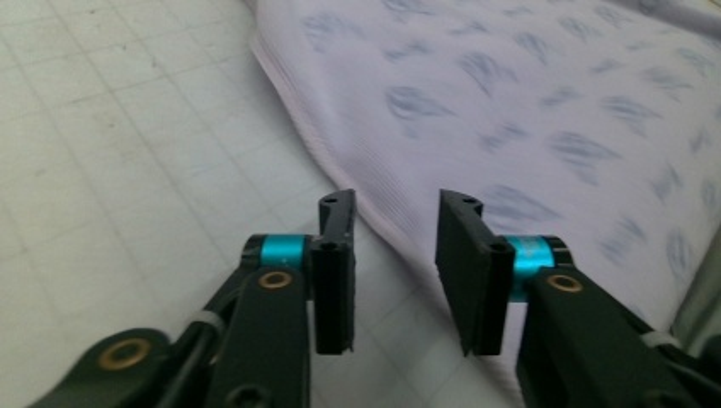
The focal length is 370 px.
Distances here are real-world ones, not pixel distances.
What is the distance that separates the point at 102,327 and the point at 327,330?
0.188ft

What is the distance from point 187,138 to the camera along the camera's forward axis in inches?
4.85

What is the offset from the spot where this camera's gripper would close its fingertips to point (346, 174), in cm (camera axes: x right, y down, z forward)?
(-1.5, -1.6, 0.9)

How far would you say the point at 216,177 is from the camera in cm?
11.8

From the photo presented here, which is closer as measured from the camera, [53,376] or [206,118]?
[53,376]

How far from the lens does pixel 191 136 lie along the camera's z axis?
0.12m

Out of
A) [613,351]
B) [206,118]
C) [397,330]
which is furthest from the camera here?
[206,118]

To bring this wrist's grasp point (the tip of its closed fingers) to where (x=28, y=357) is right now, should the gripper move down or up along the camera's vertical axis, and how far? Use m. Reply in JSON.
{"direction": "down", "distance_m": 0.028}

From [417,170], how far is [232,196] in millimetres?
65

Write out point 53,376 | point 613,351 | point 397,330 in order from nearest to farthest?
point 613,351, point 53,376, point 397,330

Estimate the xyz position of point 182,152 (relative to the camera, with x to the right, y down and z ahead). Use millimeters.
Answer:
(-58, -16, 120)

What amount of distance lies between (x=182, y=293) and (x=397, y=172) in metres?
0.08

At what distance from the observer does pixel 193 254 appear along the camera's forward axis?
0.10 m

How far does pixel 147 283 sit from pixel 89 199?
3.1 centimetres

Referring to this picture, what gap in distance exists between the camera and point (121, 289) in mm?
94

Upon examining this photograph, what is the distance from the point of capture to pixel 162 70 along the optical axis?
5.42 inches

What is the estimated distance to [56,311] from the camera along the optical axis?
0.09 meters

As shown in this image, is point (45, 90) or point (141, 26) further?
point (141, 26)

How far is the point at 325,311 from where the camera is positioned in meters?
0.07

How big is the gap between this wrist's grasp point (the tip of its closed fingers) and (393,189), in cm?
1.5

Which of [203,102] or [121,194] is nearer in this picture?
[121,194]

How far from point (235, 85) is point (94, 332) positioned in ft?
0.31

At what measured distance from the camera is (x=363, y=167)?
12.6 centimetres

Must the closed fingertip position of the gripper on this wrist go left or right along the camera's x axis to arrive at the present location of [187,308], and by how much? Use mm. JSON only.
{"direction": "left", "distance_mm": 55}

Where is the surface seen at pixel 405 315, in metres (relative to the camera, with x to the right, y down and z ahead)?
(0.014, 0.034, 0.110)

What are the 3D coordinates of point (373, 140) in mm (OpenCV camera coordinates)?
(5, -23, 138)
